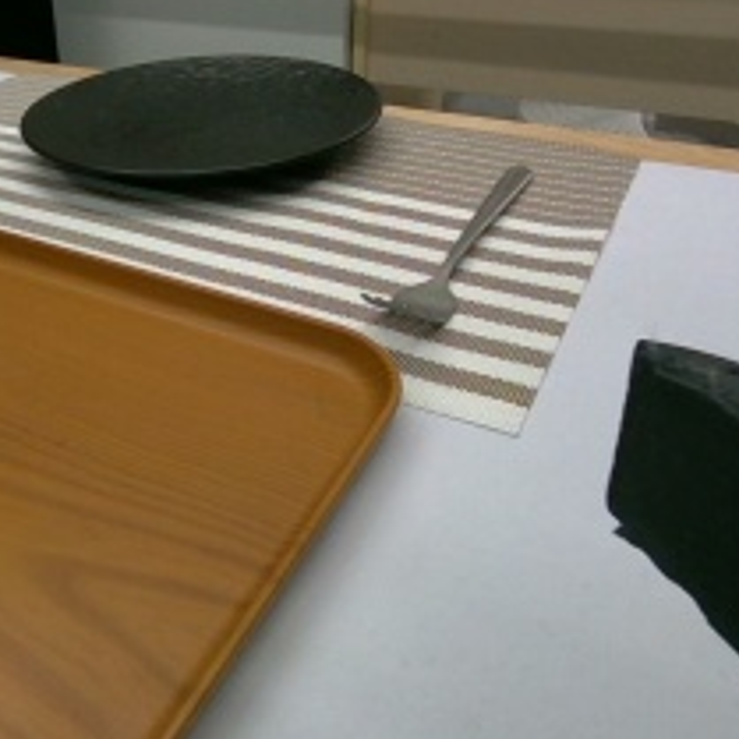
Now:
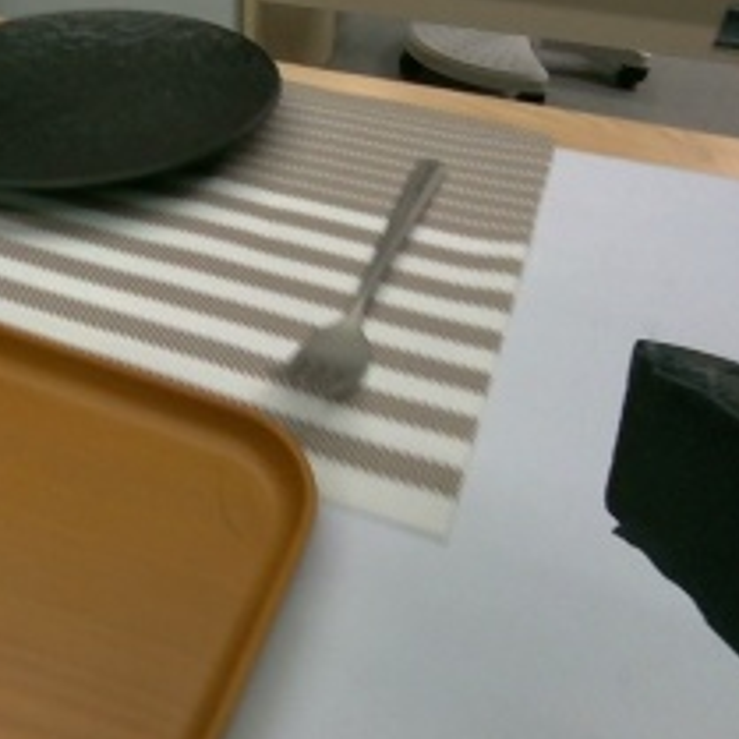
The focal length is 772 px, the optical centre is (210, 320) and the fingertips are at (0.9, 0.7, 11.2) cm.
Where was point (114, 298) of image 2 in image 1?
[230, 263]
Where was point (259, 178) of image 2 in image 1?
[361, 181]
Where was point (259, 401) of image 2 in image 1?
[357, 330]
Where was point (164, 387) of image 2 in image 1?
[276, 314]
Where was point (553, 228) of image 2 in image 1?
[634, 219]
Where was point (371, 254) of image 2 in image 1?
[459, 236]
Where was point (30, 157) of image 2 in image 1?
[160, 160]
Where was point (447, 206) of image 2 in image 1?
[532, 203]
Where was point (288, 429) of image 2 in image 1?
[381, 349]
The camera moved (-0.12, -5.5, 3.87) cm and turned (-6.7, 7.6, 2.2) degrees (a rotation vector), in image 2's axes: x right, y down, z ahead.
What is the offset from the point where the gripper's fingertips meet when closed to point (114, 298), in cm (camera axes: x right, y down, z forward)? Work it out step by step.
Match in image 1: (230, 263)
Lens distortion: small
Corrected for the turn = (230, 263) rotated by (6.7, -7.6, -2.2) degrees = (123, 172)
Disparity in y = 172 - 298 = -126 px
Pixels from centre = 172 - 320 = -148 px
Depth = (focal length * move down - pixels from centre * move ahead) / disparity = (772 * (-5.5) - (-148) * 3.87) / (-126) = (-4246 - (-572.76)) / (-126) = -3673.24 / (-126) = 29.2 cm
Right of the camera = (x - centre x) * depth / focal length = (114 - 210) * 29.2 / 772 = -3.6 cm
Down from the camera = (y - centre y) * depth / focal length = (298 - 320) * 29.2 / 772 = -0.8 cm
From the fingertips = (right, down, depth) - fingertips = (-3.6, -0.8, 29.2) - (0.9, 0.7, 11.2) = (-4.5, -1.5, 18.0) cm
Would the fingertips close on that exact spot? no
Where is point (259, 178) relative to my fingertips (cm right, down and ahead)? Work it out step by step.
Match in image 1: (361, 181)
Lens distortion: small
Corrected for the turn = (361, 181) rotated by (6.7, -7.6, -2.2) degrees = (252, 85)
Disparity in y = 85 - 178 = -93 px
Pixels from centre = 85 - 320 = -235 px
Depth = (focal length * move down - pixels from centre * move ahead) / disparity = (772 * (-5.5) - (-235) * 3.87) / (-93) = (-4246 - (-909.45)) / (-93) = -3336.55 / (-93) = 35.9 cm
Right of the camera = (x - centre x) * depth / focal length = (259 - 210) * 35.9 / 772 = 2.3 cm
Down from the camera = (y - centre y) * depth / focal length = (178 - 320) * 35.9 / 772 = -6.6 cm
From the fingertips = (right, down, depth) - fingertips = (2.3, -6.6, 35.9) - (0.9, 0.7, 11.2) = (1.4, -7.3, 24.7) cm
Would the fingertips close on that exact spot? no
